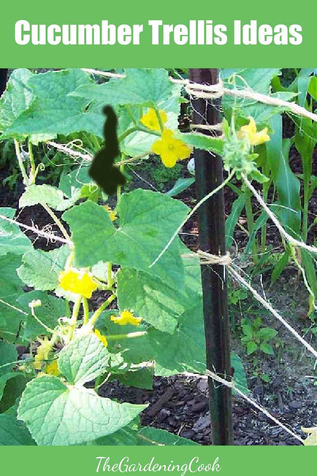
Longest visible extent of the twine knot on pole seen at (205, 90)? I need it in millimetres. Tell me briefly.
About 46mm, I think.

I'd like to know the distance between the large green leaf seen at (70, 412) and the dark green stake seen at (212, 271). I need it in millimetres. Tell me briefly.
About 254mm.

